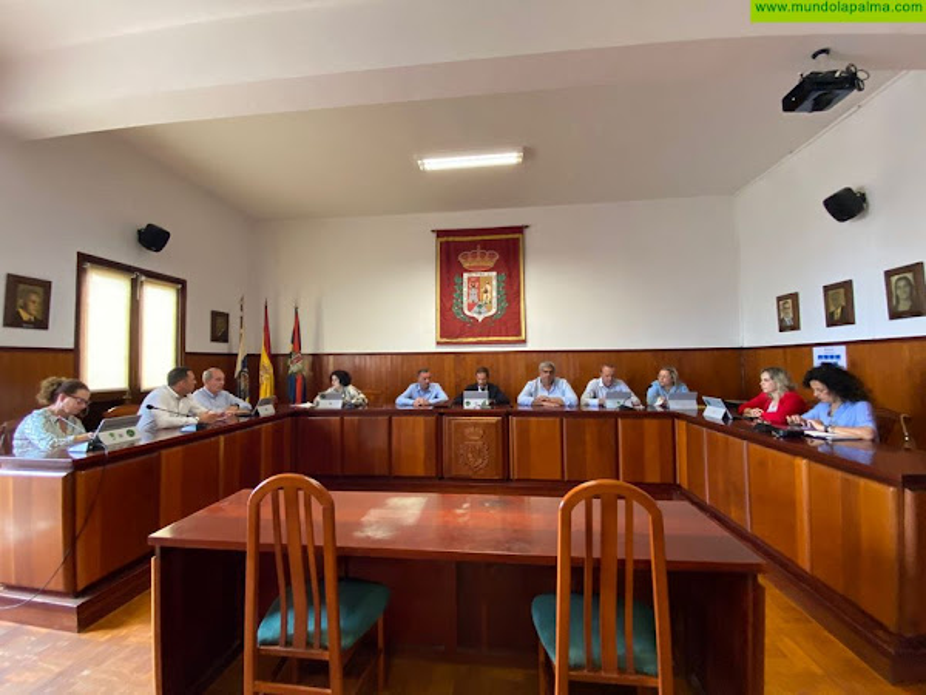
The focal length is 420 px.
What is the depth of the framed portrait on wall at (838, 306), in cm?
357.4
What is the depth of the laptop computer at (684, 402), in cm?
394.1
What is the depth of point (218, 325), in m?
5.076
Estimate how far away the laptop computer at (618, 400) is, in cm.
404.7
